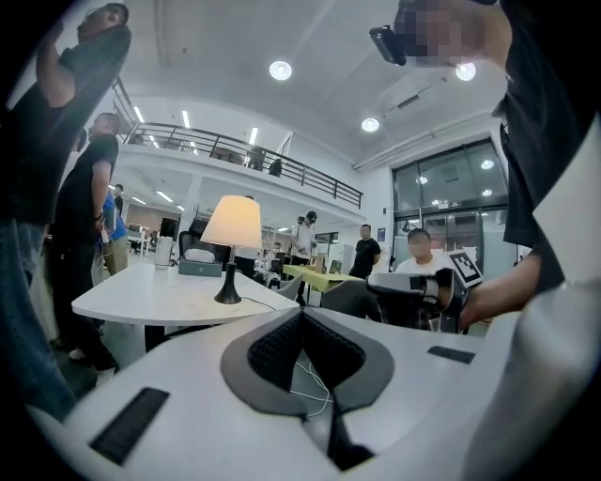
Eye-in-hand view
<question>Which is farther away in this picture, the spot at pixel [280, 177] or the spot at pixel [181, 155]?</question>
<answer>The spot at pixel [280, 177]</answer>
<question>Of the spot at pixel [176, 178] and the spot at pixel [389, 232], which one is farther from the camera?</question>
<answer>The spot at pixel [389, 232]</answer>
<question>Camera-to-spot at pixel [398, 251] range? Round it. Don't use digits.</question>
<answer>Three hundred eighty-two centimetres</answer>
